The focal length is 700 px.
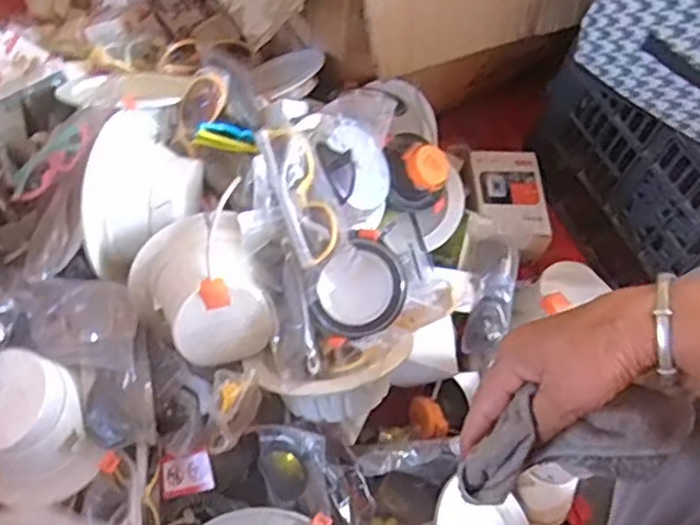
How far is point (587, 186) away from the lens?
1.00 meters

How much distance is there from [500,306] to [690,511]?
0.43 m

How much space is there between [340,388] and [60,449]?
0.954 ft

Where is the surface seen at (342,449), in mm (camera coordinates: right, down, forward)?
(-9, 194, 723)

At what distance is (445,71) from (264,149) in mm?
416

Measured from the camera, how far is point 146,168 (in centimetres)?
70.5

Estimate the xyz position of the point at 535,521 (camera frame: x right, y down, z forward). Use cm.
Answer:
(21.1, 29.6, 80.8)

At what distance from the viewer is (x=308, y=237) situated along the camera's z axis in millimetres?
665

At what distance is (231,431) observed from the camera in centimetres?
65.5

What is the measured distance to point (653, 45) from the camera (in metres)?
0.72

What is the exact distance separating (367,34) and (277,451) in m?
0.48

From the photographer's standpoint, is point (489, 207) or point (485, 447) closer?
point (485, 447)

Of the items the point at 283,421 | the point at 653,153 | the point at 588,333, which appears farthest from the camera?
the point at 653,153

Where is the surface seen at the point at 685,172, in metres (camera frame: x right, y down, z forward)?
(0.384, -0.103, 0.834)

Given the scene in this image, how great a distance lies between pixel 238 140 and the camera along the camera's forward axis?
76.5 centimetres

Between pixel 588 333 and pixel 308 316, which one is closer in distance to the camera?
pixel 588 333

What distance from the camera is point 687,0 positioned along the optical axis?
66.8 cm

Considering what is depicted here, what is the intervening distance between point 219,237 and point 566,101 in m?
0.56

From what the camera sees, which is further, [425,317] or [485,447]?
[425,317]

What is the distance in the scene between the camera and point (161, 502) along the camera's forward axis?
0.73 metres

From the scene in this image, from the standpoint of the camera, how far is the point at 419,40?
840 millimetres

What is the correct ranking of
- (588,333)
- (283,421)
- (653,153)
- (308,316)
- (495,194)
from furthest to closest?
(495,194) > (653,153) > (283,421) > (308,316) > (588,333)

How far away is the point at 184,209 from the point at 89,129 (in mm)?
144
